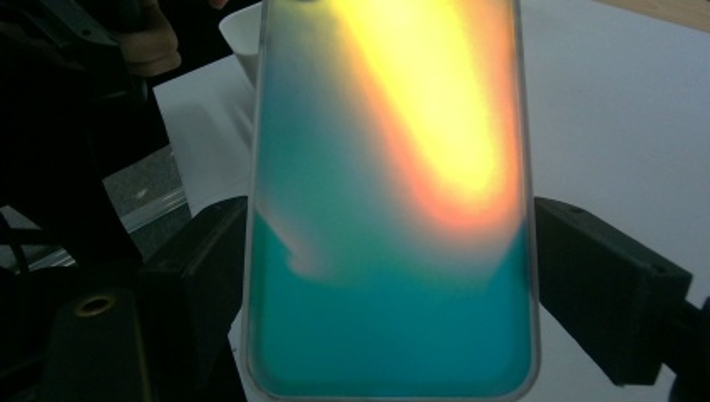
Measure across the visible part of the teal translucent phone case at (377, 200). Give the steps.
True size ~ 6.3 cm
Endpoints: (250, 200), (529, 200)
Size in pixels = 529 - 250 = 279 px
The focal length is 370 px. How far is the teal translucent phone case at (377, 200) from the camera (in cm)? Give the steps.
Depth = focal length * true size / size in pixels = 370 * 6.3 / 279 = 8.4 cm
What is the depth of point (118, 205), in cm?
159.4
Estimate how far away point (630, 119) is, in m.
0.30
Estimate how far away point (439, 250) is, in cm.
7.9
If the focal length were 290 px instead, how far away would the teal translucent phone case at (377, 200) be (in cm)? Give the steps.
Depth = focal length * true size / size in pixels = 290 * 6.3 / 279 = 6.5 cm
